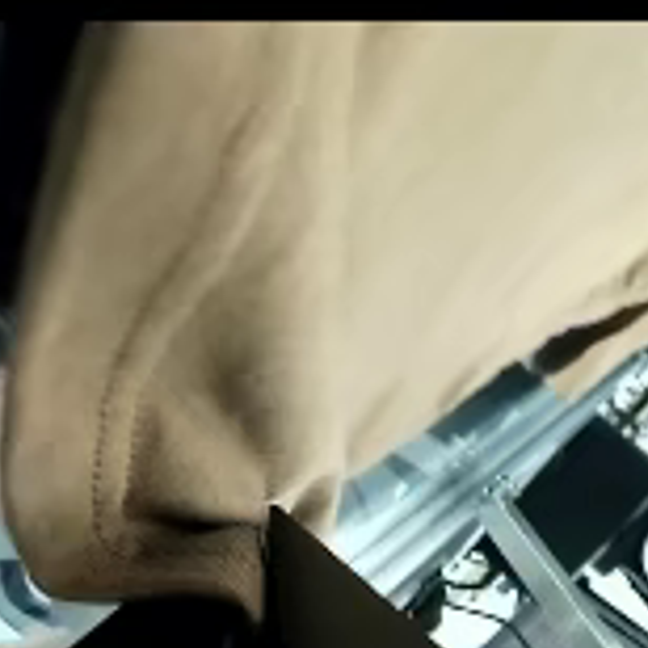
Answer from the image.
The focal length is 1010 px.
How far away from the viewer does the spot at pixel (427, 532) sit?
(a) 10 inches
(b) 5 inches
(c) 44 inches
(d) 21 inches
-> (d) 21 inches
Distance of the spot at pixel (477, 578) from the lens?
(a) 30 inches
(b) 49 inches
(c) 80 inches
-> (a) 30 inches
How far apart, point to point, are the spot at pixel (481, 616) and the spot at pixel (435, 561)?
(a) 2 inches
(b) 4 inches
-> (b) 4 inches
